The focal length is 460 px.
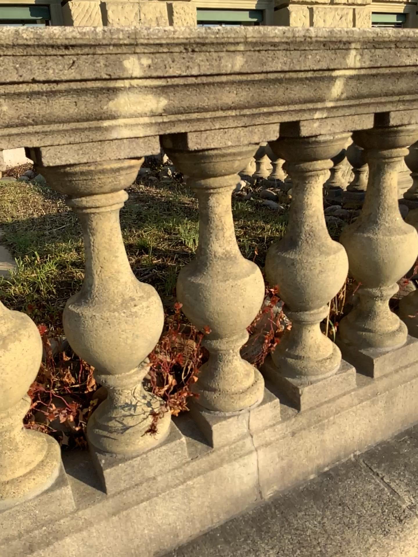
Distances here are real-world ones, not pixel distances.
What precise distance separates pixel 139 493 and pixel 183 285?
1.52ft

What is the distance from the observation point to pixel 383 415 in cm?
132

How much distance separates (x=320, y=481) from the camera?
46.7 inches

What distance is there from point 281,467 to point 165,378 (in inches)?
14.9

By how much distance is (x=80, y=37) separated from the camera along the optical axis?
64 centimetres

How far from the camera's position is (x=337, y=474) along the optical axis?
120cm

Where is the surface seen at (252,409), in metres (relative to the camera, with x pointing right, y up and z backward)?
(0.11, -0.33, -1.11)

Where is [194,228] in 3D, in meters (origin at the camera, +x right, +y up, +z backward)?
(-0.07, 0.21, -2.19)

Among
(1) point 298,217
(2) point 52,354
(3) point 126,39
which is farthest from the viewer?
(2) point 52,354

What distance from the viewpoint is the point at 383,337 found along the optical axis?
1.31 metres

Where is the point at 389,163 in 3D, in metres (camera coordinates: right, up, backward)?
(0.46, 0.28, -1.15)

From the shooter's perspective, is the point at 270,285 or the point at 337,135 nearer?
the point at 337,135

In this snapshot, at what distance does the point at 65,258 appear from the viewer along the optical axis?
200cm

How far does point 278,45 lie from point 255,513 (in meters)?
1.02

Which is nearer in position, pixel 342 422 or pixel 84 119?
pixel 84 119

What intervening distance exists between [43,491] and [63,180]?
61 centimetres

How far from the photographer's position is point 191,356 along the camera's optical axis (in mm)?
1154

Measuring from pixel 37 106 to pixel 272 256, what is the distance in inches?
26.6

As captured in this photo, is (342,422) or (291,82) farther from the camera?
(342,422)

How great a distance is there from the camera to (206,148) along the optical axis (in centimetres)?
87

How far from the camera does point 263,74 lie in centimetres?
79

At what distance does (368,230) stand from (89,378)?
2.67 feet

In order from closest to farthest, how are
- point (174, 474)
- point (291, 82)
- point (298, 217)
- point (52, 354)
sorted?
point (291, 82), point (174, 474), point (298, 217), point (52, 354)
